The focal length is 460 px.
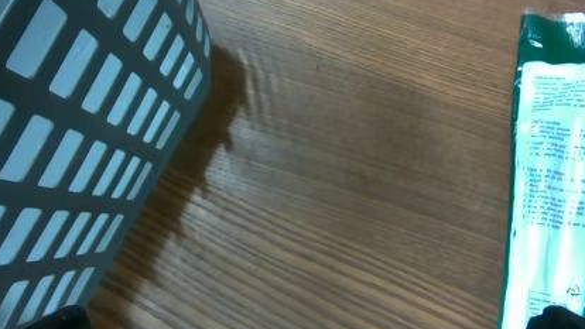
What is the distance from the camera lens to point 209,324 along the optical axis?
31.7 centimetres

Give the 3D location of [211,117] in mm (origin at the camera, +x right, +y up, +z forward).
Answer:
(-60, 35, 347)

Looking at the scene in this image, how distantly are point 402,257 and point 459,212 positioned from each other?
0.165ft

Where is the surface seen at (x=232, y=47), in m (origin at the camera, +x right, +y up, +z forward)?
(-0.046, 0.090, 0.356)

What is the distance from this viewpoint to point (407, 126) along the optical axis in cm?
32.5

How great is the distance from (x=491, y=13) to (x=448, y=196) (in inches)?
5.61

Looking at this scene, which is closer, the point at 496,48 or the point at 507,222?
the point at 507,222

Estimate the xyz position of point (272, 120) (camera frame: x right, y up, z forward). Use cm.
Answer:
(-1.5, 3.2, 34.0)

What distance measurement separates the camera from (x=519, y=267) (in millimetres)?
277

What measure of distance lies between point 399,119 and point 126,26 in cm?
19.7

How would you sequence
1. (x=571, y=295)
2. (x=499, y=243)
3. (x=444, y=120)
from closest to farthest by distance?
1. (x=571, y=295)
2. (x=499, y=243)
3. (x=444, y=120)

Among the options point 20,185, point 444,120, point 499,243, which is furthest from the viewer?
point 444,120

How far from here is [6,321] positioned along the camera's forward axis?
0.715 feet

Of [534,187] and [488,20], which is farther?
[488,20]

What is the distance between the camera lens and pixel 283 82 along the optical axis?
1.131ft

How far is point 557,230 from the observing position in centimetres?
27.8

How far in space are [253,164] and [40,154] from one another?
16.7 cm

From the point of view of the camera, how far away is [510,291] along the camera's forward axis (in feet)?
0.905

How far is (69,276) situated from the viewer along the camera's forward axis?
258 millimetres

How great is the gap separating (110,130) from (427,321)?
8.86 inches

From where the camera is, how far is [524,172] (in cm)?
29.2

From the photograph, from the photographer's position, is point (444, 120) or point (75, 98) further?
point (444, 120)

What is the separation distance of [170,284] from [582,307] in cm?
27.0
